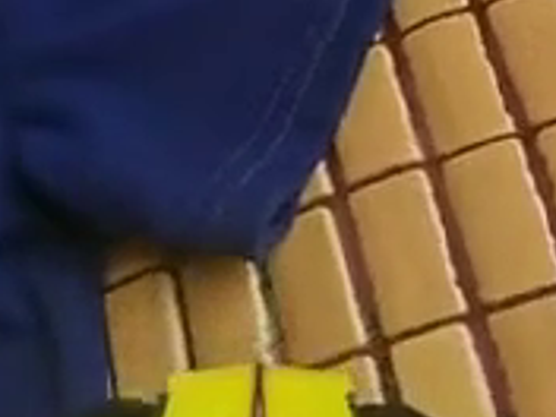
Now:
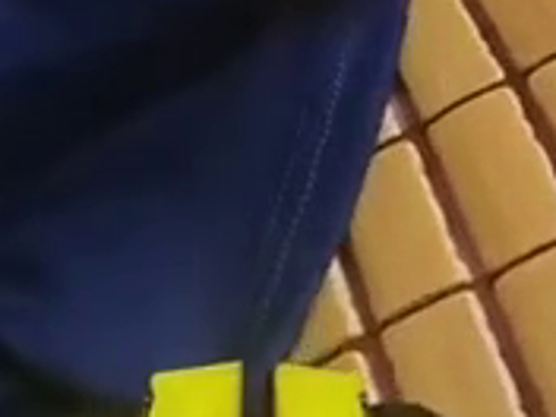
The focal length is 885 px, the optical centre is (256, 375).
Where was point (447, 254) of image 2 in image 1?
[407, 137]
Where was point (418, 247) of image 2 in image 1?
[385, 129]
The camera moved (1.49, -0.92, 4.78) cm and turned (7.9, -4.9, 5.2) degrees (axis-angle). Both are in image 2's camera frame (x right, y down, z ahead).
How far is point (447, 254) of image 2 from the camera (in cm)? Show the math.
In image 1: (407, 137)
Lens distortion: too large to triangulate
Estimated depth ≈ 18.1 cm
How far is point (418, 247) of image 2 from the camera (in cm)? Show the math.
In image 1: (385, 129)
Lens distortion: small
Without the rotation = (385, 129) rotated by (-7.9, 4.9, -5.2) degrees = (441, 240)
Parallax in x = 441 − 418 = 23 px
Pixels from centre = 441 − 256 = 185 px
Depth = (focal length × move right − pixels from centre × move ahead) / parallax = (885 × 1.49 − 185 × 4.78) / 23 = (1318.65 − 884.3) / 23 = 434.35 / 23 = 18.9 cm
